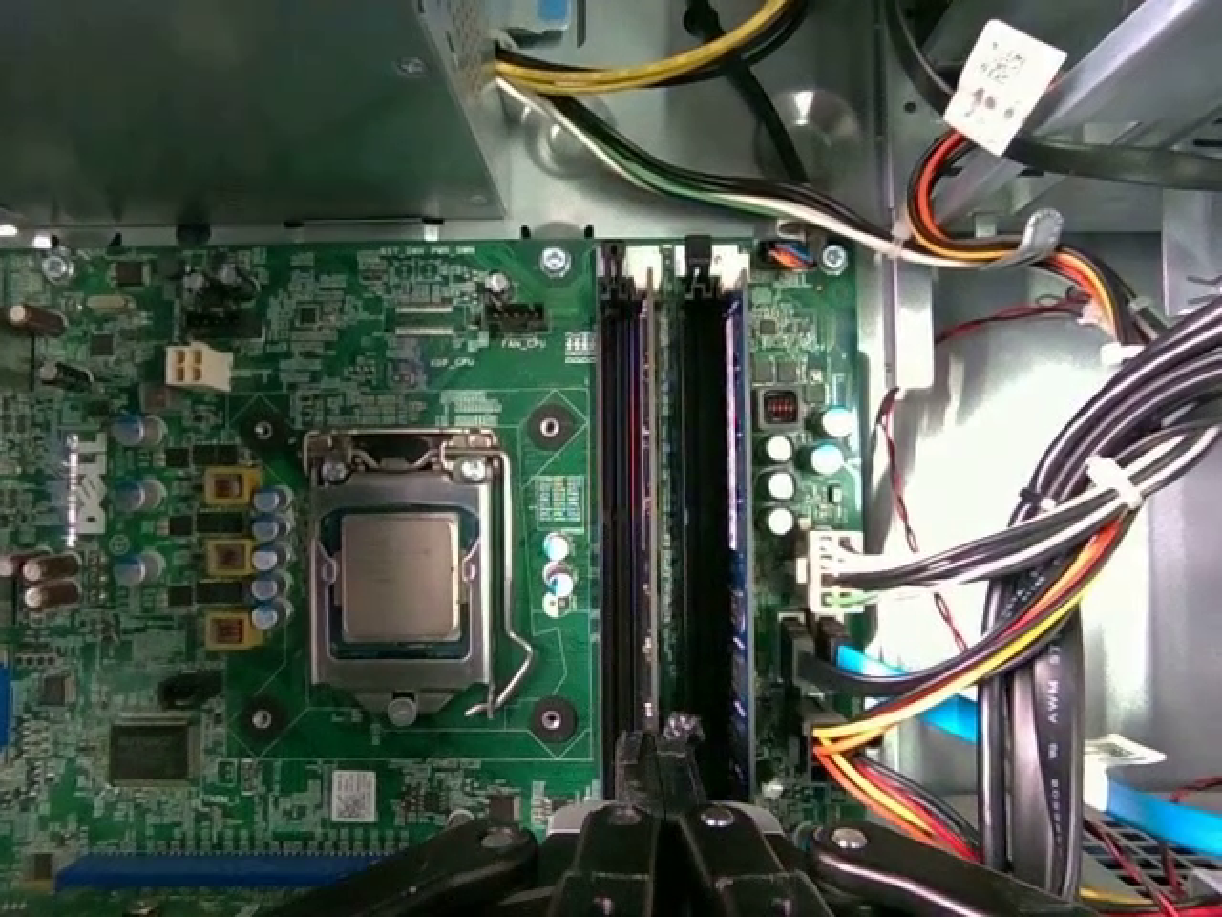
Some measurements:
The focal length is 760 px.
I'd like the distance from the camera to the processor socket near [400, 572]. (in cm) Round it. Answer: Somewhere near 19 cm.
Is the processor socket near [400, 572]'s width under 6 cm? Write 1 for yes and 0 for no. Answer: 1
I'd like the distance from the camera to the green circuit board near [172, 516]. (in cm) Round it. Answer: About 20 cm.
